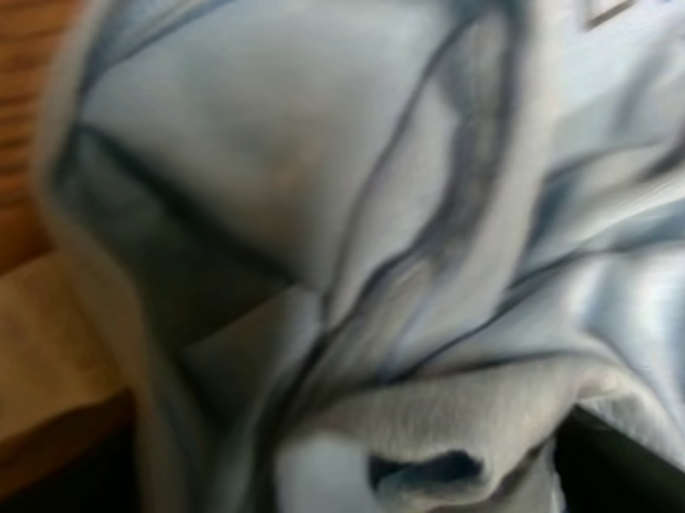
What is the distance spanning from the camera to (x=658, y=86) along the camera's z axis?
0.101 m

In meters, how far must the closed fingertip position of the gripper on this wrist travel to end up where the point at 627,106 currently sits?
0.090

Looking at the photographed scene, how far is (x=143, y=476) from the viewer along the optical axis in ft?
0.250

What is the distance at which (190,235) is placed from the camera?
3.53 inches

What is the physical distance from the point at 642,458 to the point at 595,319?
2.8cm

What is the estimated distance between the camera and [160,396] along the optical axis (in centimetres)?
8.7

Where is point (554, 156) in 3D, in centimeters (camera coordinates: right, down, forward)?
(4.7, -2.2, 9.8)

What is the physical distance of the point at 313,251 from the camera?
0.086 m

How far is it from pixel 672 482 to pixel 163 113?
0.096 meters

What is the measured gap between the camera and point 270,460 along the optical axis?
8.5cm

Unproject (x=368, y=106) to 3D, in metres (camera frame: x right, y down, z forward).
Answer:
(0.005, -0.026, 0.081)

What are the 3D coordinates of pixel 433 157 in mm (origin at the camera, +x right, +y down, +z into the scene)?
(16, -18, 82)

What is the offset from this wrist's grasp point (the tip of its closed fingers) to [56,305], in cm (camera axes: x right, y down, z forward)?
(-6.3, -2.4, 0.0)

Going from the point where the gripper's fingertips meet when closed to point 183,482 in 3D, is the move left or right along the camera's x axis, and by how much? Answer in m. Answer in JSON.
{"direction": "left", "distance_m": 0.036}

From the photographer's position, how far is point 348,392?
8.3cm

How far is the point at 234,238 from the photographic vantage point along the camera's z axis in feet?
0.286

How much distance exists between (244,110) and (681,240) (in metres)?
0.090

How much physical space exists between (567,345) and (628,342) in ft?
0.048

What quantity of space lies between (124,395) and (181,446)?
0.021 meters

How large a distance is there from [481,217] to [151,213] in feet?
0.199

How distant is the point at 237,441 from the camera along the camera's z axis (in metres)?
0.087
